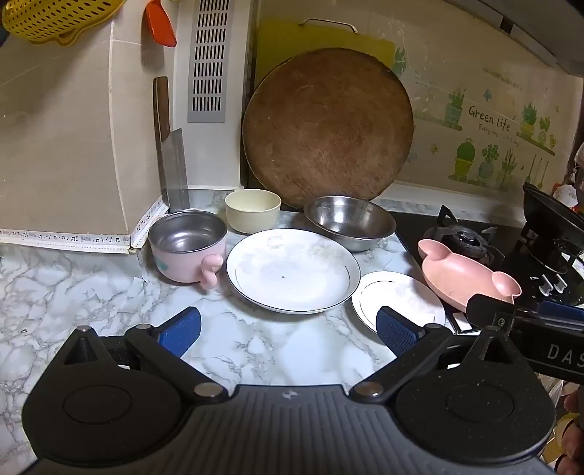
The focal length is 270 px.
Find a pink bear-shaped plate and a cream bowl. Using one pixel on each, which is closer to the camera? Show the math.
Pink bear-shaped plate: pixel (455, 277), depth ≈ 44.8 cm
Cream bowl: pixel (254, 203), depth ≈ 58.4 cm
Compare the depths: 44.8 < 58.4
Closer to the camera: pink bear-shaped plate
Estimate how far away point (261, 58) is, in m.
0.516
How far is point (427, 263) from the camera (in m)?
0.448
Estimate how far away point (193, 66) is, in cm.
43.7
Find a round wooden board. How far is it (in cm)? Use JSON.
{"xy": [329, 121], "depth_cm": 51.2}
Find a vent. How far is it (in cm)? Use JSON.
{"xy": [211, 20], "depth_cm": 38.6}
